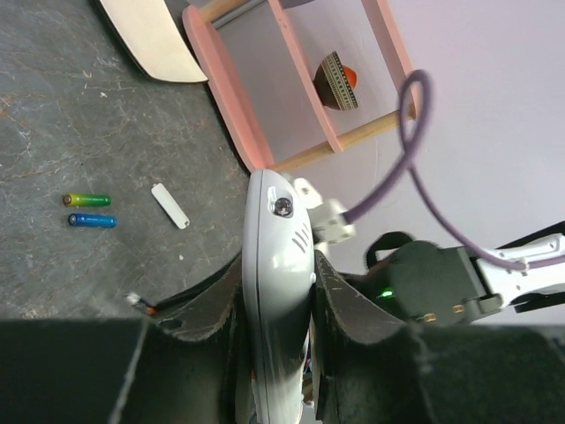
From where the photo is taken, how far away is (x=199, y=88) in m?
0.650

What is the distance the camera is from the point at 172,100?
21.01 inches

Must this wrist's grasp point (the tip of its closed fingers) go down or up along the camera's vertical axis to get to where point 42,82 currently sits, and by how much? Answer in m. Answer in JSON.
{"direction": "up", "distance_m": 0.138}

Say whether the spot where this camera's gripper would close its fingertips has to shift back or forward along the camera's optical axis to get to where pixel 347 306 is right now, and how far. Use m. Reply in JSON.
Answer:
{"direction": "back", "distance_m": 0.062}

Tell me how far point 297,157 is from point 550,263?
47.9 centimetres

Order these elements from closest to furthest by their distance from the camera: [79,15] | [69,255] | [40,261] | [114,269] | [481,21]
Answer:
[40,261] < [69,255] < [114,269] < [79,15] < [481,21]

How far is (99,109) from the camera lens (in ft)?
1.213

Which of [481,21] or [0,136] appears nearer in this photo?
[0,136]

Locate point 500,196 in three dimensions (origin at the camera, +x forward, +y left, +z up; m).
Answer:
(0.774, -0.478, 0.037)

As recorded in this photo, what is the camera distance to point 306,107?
86.2 centimetres

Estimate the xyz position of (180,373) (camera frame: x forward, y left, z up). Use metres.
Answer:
(0.050, 0.016, -0.023)

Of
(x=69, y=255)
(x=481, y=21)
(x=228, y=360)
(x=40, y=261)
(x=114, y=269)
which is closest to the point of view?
(x=228, y=360)

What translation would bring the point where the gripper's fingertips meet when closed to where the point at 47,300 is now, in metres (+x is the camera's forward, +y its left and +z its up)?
(0.095, 0.170, -0.043)

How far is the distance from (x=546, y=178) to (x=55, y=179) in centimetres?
88.9

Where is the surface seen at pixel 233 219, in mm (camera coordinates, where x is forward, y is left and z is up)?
(579, 91, -11)

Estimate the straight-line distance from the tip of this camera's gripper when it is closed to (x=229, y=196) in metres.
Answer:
0.465

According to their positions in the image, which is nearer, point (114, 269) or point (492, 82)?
point (114, 269)

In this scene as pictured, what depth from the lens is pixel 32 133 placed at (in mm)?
283

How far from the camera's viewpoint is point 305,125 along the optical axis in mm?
867

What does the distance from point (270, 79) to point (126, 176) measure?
601mm

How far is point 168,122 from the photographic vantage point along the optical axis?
49.7 centimetres

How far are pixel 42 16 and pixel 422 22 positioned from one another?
740 millimetres

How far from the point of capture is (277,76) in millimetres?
873

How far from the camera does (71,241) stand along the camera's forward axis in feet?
0.918

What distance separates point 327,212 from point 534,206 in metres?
0.747

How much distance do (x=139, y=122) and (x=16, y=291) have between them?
260 millimetres

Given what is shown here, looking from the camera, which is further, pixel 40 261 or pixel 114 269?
pixel 114 269
